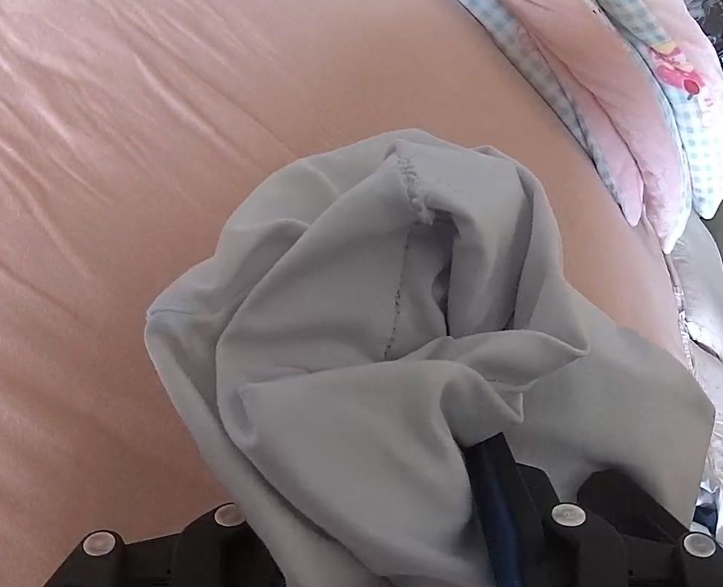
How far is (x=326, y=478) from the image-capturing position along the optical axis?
8.4 cm

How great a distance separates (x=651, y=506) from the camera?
0.091 m

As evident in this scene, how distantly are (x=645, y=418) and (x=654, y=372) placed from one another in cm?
1.6

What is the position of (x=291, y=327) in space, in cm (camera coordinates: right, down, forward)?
(-1.5, 0.7, 9.8)

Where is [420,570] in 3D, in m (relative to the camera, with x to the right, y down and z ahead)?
(0.011, 0.058, 0.081)

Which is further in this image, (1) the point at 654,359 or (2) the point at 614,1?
(2) the point at 614,1

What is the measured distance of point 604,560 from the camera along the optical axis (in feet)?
0.199

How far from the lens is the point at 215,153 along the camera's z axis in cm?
24.7

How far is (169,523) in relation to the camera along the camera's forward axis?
0.156 meters

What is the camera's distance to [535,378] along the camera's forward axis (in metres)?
0.103

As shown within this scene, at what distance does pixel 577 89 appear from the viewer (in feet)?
2.163

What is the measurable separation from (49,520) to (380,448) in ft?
0.465

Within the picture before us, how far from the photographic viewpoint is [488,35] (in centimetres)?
69.7

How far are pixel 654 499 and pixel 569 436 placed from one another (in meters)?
0.031

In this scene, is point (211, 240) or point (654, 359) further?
point (211, 240)

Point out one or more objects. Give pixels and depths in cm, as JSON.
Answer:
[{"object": "pink bed sheet", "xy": [34, 113], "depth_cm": 18.1}, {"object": "light grey garment", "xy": [375, 337], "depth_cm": 10.4}]

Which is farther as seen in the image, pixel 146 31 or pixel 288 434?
pixel 146 31

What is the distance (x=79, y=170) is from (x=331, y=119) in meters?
0.192
